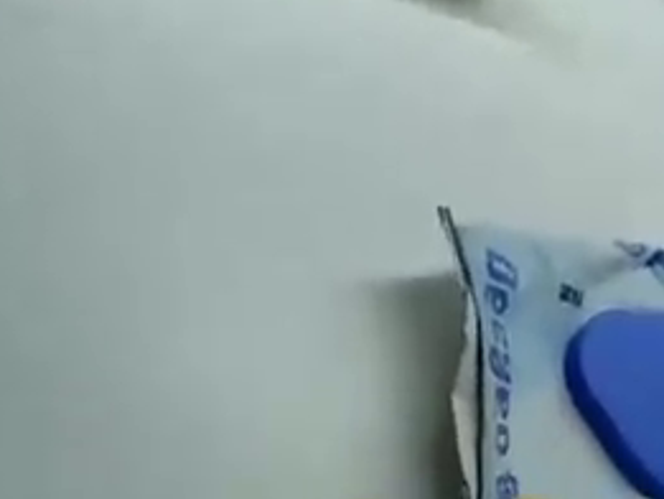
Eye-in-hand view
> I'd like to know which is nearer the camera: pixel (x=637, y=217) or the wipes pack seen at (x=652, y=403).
wipes pack seen at (x=652, y=403)
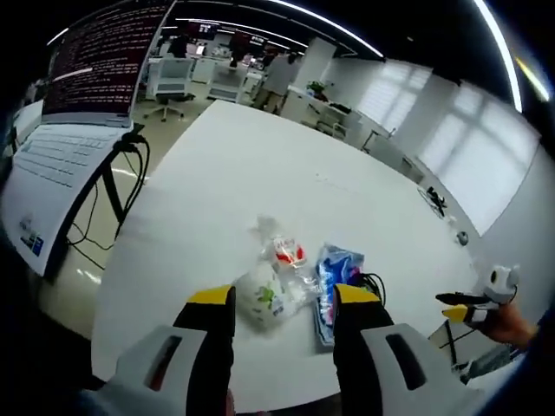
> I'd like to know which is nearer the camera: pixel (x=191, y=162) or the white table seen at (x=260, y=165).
pixel (x=191, y=162)
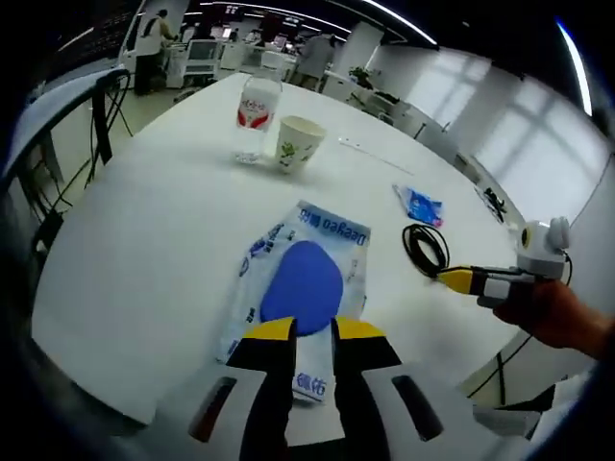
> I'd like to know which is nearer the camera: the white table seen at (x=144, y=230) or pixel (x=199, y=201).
white table seen at (x=144, y=230)
